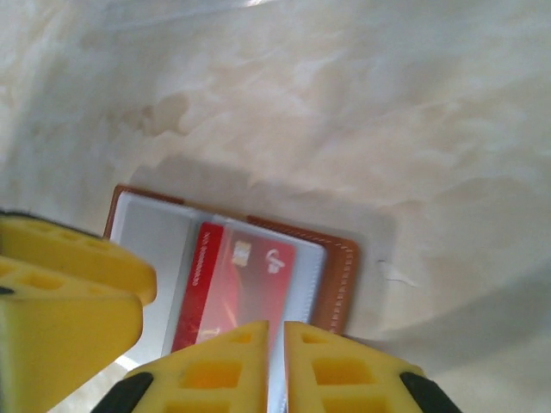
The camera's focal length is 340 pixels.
Input: What is the remaining forward travel for the fingers to reach the red credit card @ x=241, y=284? I need it in inches. Leave out the unit.
Output: 2.3
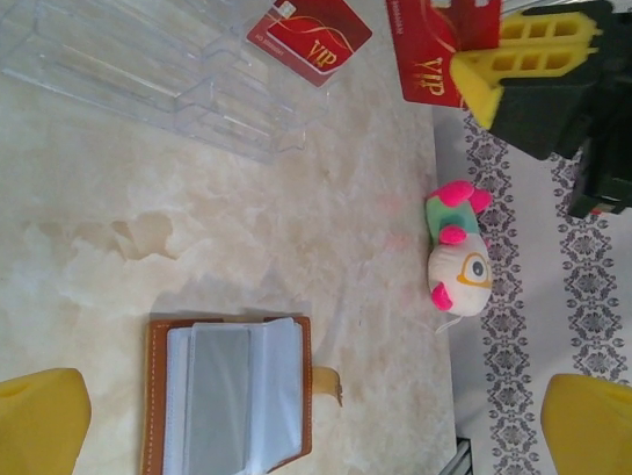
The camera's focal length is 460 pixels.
Input: What is the remaining forward travel for the fingers to reach the open card holder @ x=226, y=422? I need it in inches. Leave out the unit.
Output: 4.8
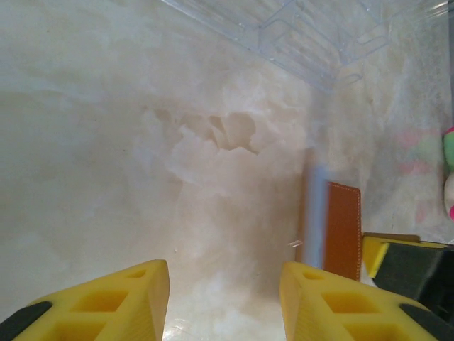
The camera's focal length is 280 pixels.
Input: What is the remaining forward travel for the fingers to reach the wallet @ x=342, y=227? I need it in inches. Leave out the unit.
Output: 5.2
